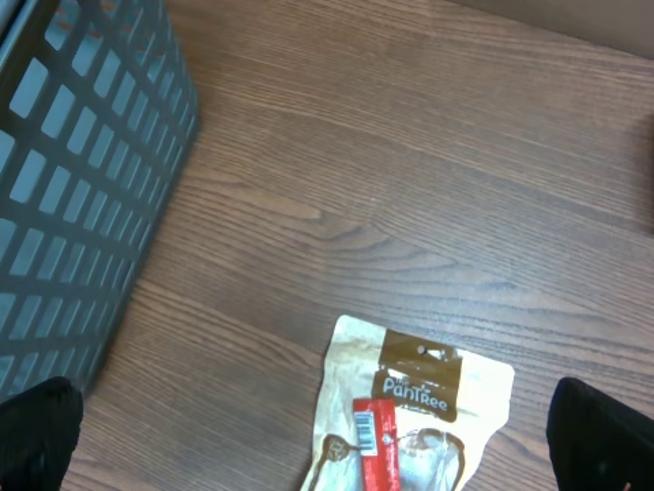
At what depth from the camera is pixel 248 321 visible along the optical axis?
40.2cm

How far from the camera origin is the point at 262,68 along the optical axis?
0.449m

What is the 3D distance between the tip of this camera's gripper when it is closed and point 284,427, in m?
0.317

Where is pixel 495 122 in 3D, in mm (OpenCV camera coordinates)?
(161, -118, 431)

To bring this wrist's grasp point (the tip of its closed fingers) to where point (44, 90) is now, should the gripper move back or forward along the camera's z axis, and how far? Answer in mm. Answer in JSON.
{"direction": "forward", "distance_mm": 99}

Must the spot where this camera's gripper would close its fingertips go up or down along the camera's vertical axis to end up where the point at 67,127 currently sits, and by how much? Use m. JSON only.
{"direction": "up", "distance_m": 0.095}

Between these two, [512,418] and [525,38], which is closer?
[512,418]

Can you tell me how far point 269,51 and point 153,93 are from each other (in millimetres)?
183

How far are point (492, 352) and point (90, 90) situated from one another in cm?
36.1

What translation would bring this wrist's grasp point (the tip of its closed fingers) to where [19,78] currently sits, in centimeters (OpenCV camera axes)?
(-11.5, -9.9, 7.2)

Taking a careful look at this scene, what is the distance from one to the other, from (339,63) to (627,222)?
308 mm

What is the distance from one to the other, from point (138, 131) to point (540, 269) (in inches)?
13.90

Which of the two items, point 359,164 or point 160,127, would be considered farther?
point 359,164

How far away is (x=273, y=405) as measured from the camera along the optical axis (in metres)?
0.388

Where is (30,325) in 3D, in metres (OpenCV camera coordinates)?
(-0.178, 0.048, 0.256)

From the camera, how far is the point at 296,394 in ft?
1.276

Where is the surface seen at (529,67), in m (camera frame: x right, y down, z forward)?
(0.198, -0.174, 0.441)

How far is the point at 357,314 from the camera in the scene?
400mm

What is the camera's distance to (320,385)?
389 millimetres

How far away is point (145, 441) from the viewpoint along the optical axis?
0.385 metres

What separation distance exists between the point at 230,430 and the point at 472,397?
209 millimetres

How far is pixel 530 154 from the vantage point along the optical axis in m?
0.424

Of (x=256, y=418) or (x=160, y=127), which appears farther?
(x=256, y=418)

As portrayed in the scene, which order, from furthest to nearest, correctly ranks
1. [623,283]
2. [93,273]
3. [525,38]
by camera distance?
[525,38], [623,283], [93,273]

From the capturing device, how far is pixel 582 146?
1.390 feet

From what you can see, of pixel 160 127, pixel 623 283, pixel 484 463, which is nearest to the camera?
pixel 160 127
